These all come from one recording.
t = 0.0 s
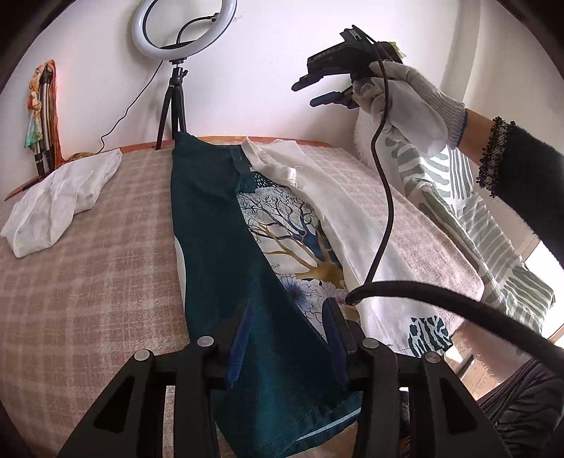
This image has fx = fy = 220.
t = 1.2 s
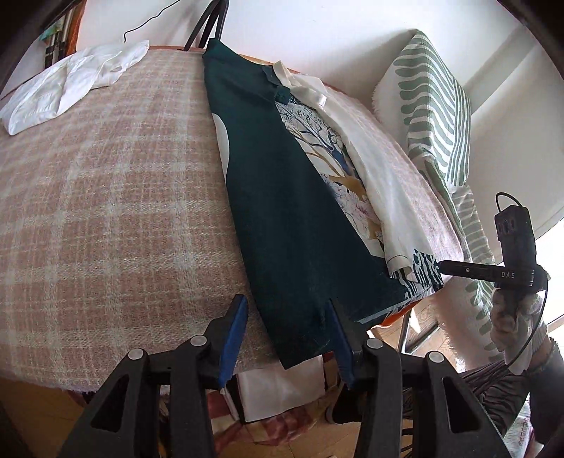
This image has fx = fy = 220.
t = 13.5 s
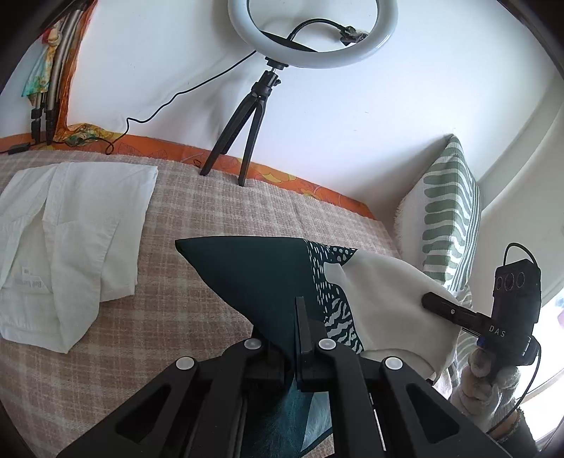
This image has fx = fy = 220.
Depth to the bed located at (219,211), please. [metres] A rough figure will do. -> 0.31 meters
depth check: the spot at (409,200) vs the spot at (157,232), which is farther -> the spot at (409,200)
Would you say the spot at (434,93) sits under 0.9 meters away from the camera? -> yes
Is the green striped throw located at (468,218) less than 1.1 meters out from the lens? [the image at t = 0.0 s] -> yes
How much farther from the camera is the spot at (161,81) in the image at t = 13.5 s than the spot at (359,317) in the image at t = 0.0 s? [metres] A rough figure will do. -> 0.06 meters
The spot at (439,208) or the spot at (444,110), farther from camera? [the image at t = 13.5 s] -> the spot at (439,208)
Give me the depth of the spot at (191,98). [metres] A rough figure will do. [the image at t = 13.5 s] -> 0.30 meters
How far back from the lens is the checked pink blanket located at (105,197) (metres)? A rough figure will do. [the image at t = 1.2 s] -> 0.11 meters
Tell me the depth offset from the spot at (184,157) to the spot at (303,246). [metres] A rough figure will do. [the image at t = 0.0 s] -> -0.12 meters
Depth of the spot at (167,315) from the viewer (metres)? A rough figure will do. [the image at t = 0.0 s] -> 0.16 meters
